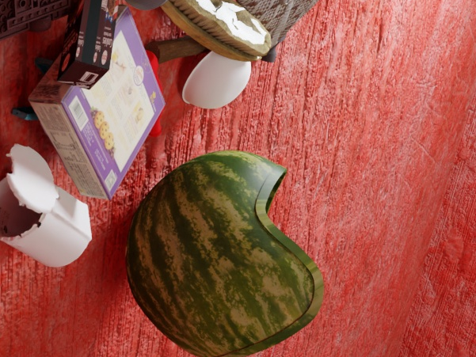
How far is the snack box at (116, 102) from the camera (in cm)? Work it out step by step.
Endpoints: (53, 61), (121, 181)
Real size ≈ 14.2 cm
Size in the image = √((121 - 53)² + (181 - 61)²) = 138 px
Focal length ≈ 730 px
Distance = focal length · real size / size in the image = 730 · 14.2 / 138 = 75.1 cm
